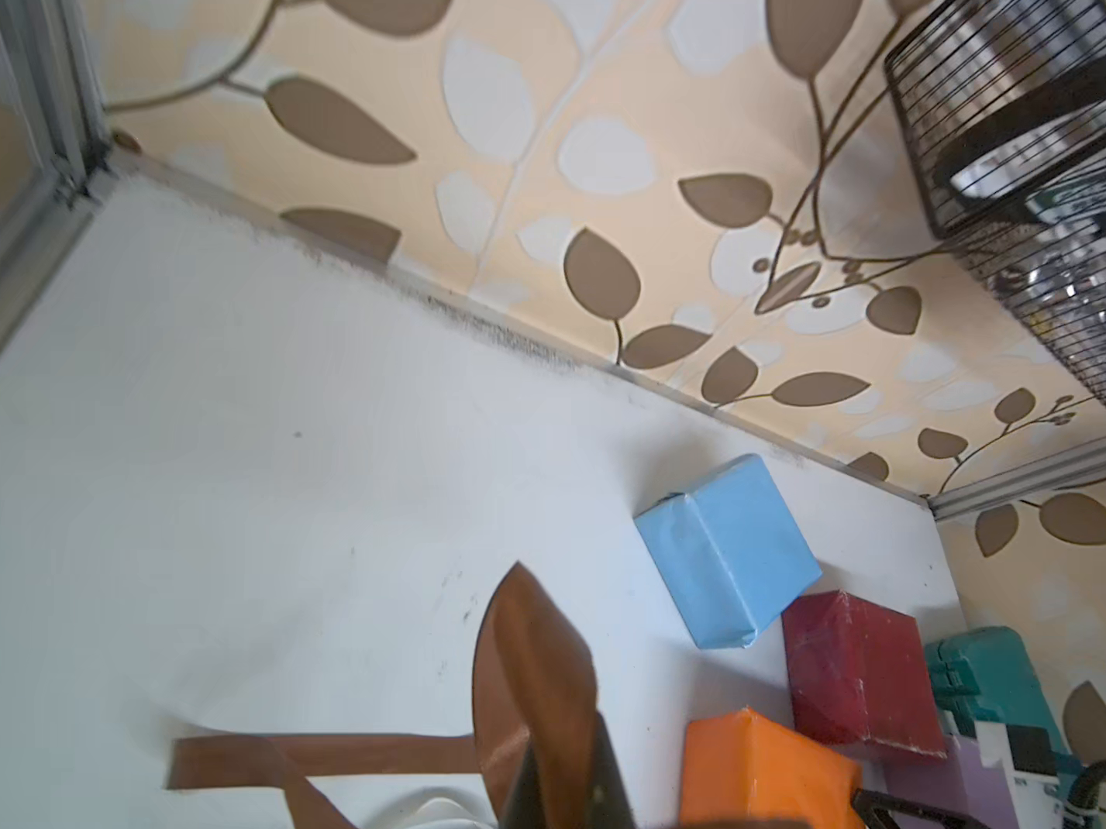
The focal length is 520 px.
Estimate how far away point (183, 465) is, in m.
0.346
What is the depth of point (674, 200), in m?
0.449
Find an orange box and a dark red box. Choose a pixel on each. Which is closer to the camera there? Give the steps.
Orange box: pixel (754, 771), depth ≈ 38.4 cm
Dark red box: pixel (858, 671), depth ≈ 49.4 cm
Depths: 38.4 < 49.4
Answer: orange box
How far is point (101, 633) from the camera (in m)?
0.294
